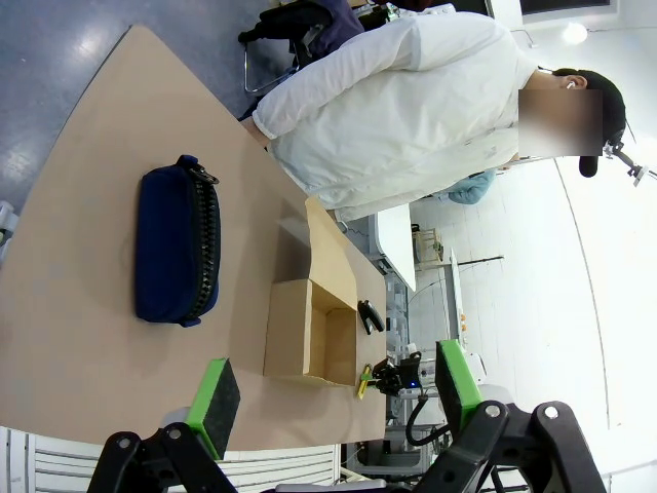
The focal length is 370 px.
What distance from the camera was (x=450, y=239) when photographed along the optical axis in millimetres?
4704

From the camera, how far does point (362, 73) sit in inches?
28.78

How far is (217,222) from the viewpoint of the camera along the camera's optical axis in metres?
0.453

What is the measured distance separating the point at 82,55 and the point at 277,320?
134.8 centimetres

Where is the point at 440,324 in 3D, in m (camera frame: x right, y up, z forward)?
(1.352, -0.885, 4.351)

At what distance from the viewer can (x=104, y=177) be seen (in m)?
0.406

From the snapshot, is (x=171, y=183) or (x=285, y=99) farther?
(x=285, y=99)

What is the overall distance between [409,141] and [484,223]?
163.60 inches

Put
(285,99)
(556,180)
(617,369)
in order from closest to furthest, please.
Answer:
(285,99) < (617,369) < (556,180)

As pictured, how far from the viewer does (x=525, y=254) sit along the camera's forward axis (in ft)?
13.644

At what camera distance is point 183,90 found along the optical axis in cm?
55.8

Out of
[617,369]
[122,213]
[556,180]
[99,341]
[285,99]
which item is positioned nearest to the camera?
[99,341]

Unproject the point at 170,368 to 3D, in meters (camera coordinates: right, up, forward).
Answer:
(-0.221, -0.161, 0.464)

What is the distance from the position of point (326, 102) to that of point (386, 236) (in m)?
0.805

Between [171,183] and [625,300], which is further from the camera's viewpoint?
[625,300]

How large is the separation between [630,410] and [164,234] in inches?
183.24

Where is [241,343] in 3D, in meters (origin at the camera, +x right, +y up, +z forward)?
(-0.153, -0.158, 0.613)

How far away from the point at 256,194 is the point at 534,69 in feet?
2.457

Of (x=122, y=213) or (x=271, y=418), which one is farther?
(x=271, y=418)

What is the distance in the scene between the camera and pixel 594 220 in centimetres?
378.5

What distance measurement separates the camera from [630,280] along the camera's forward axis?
131.67 inches

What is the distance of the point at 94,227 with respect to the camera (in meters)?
0.388

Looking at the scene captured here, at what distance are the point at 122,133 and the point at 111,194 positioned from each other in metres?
0.094
